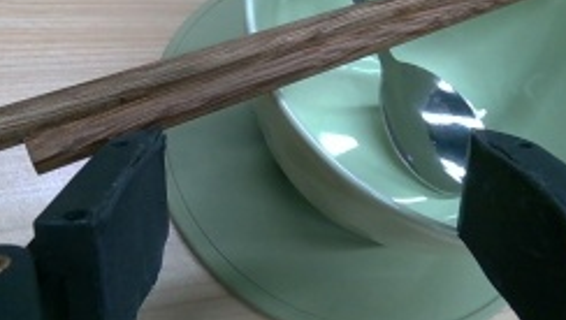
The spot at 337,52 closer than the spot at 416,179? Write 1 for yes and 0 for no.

1

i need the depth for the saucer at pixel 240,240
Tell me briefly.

165mm or so.

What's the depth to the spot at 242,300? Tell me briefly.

Roughly 161mm from the viewpoint.

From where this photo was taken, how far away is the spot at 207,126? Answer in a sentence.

The spot at 207,126 sits about 180mm away.

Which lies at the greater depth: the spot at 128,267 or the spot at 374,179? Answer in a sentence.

The spot at 374,179 is further away.

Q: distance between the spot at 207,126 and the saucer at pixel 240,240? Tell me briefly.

Just about 43mm.

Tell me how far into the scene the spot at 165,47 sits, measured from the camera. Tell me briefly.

Looks like 190mm.

